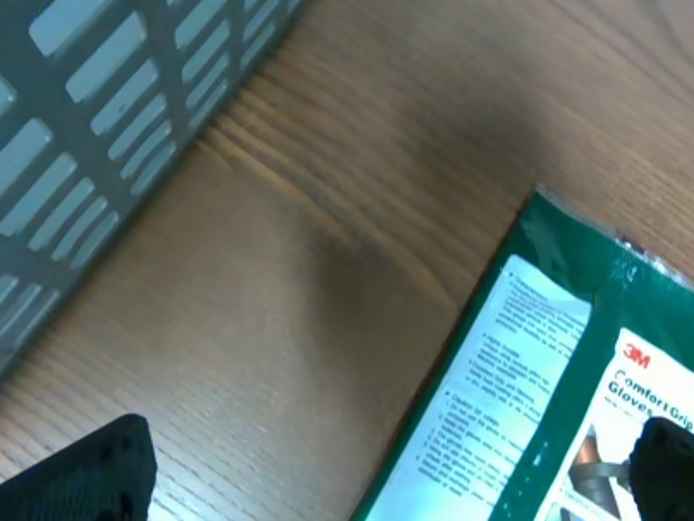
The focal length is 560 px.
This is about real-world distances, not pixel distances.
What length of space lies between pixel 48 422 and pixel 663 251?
326 millimetres

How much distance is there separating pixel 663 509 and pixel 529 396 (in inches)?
7.36

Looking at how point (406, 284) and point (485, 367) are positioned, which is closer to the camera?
point (485, 367)

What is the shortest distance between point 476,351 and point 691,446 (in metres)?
0.193

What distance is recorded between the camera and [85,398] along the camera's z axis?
0.261m

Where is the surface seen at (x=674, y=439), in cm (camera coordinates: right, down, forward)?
(4.9, 2.7, 8.0)

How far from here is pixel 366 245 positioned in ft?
0.950

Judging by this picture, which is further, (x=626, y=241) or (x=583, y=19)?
(x=583, y=19)

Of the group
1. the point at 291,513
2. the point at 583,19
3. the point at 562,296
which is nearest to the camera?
the point at 291,513

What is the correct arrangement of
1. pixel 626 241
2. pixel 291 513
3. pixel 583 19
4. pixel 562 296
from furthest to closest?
pixel 583 19 > pixel 626 241 > pixel 562 296 > pixel 291 513

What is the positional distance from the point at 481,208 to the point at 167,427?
19.1 cm

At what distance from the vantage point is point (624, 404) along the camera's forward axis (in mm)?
268

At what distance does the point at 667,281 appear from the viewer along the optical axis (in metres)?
0.291

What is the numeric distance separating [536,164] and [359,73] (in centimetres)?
11.3

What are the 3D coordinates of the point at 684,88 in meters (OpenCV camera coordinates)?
(0.213, -0.109, 0.333)

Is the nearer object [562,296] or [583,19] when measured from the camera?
[562,296]

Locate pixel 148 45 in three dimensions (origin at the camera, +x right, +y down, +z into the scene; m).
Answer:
(-0.055, -0.060, 0.158)

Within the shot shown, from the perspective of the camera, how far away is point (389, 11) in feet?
1.057

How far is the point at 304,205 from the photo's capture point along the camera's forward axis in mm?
291

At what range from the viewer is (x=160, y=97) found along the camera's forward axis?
0.188 metres

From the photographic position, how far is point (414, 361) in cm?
27.9

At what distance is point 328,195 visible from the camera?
293 millimetres

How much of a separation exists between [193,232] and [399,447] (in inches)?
5.65
